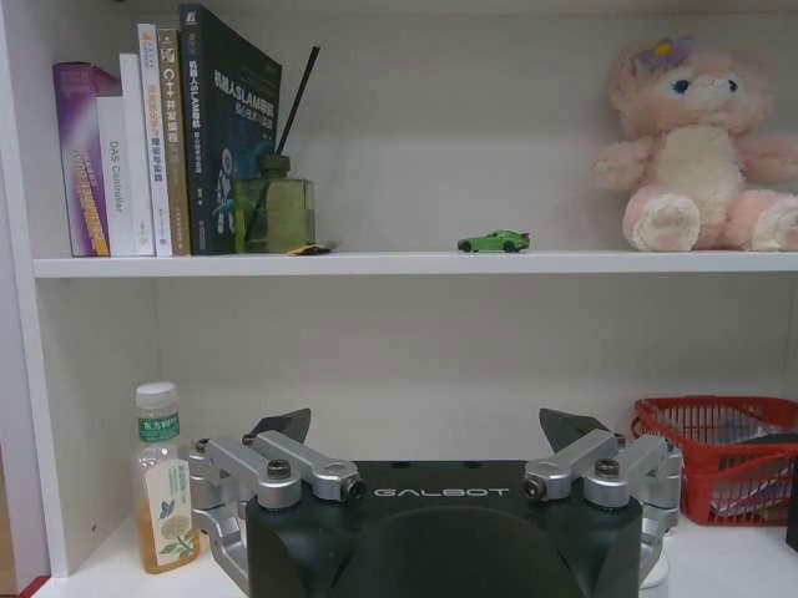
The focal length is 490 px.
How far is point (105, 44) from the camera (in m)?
0.600
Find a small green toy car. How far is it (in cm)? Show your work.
Location: (508, 242)
Edge pixels: (459, 241), (529, 241)
Span in the image = 529 - 459 = 70 px
True span ≈ 7.8 cm
Distance from the camera = focal length × true span / span in the image = 490 × 7.8 / 70 = 54.6 cm
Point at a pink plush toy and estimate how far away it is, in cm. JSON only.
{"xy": [691, 106], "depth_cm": 58.6}
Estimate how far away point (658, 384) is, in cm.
75.2
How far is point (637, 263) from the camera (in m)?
0.486
